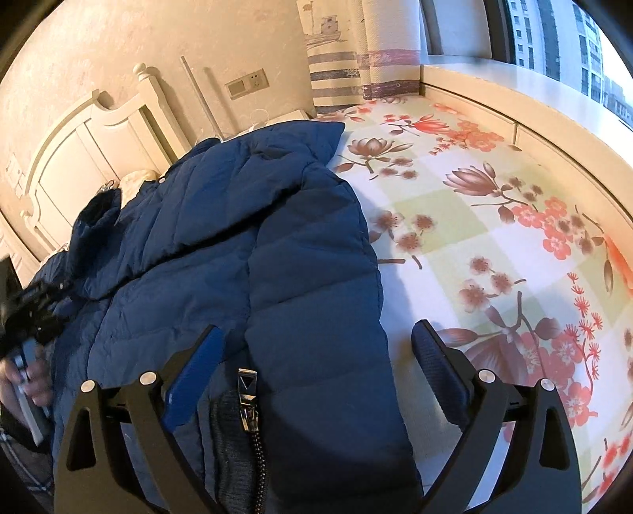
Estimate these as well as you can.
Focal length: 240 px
Q: the flowered bed at (495, 222) or the zipper at (247, 399) nearer to camera
A: The zipper
Q: point (294, 460) or the blue jacket at (245, 245) nearer to camera
A: Point (294, 460)
Q: point (301, 196) or point (495, 301) nearer to camera
A: Point (495, 301)
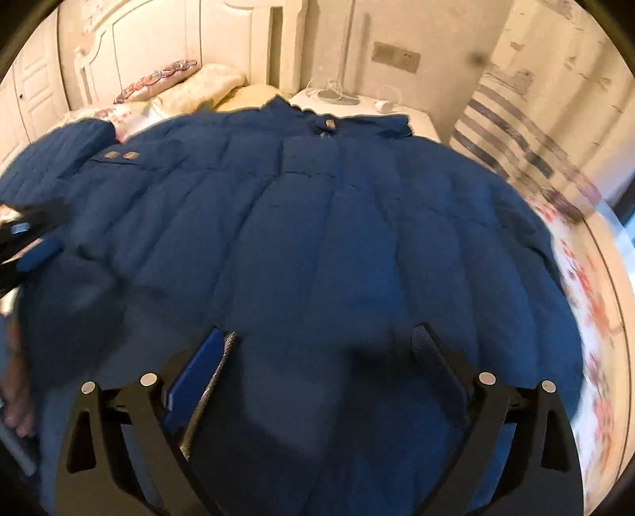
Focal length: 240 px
Q: the blue jacket at (318, 222) or point (295, 100) nearer to camera
A: The blue jacket at (318, 222)
Q: point (258, 377) or point (409, 276) nearer to camera
A: Point (258, 377)
Q: point (297, 323) or point (345, 439) nearer to camera
A: Point (345, 439)
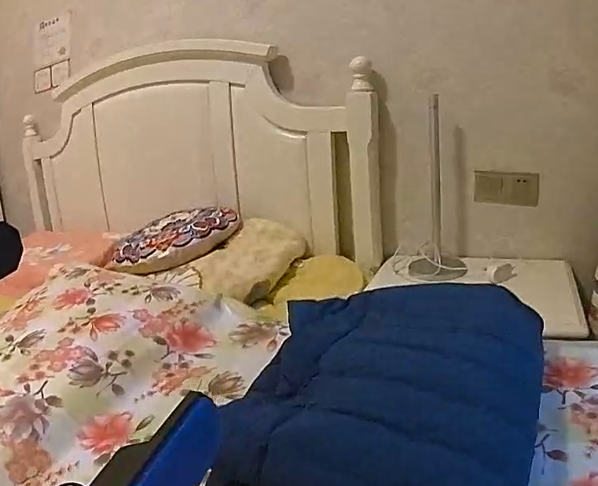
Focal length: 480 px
Q: the navy quilted jacket at (394, 433) or point (141, 199) nearer to camera
A: The navy quilted jacket at (394, 433)
Q: point (192, 195) or point (409, 101) nearer to camera
A: Point (409, 101)
Q: point (576, 261) or point (56, 148) nearer to camera
A: Point (576, 261)
